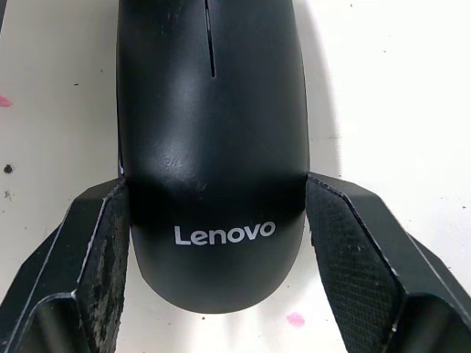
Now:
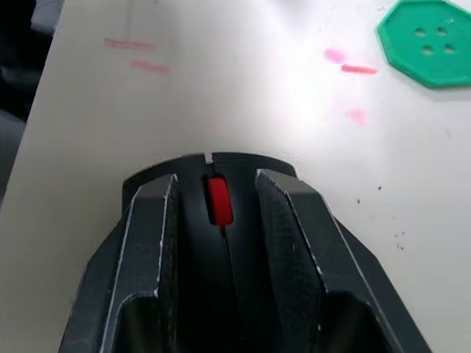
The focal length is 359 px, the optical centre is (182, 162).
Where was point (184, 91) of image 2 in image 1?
out of view
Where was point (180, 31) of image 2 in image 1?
out of view
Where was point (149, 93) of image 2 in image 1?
out of view
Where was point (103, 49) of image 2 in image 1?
out of view
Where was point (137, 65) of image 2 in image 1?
out of view
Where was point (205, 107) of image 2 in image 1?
out of view
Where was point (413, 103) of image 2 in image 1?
out of view
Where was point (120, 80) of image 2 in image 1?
out of view
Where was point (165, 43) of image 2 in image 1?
out of view
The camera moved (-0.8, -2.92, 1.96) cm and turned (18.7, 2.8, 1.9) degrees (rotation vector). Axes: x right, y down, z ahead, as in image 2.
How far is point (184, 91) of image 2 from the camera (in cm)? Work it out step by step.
In image 1: out of view, so can't triangulate
Depth ≈ 14.7 cm
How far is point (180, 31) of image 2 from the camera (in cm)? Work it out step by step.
In image 1: out of view, so can't triangulate
Depth ≈ 16.0 cm
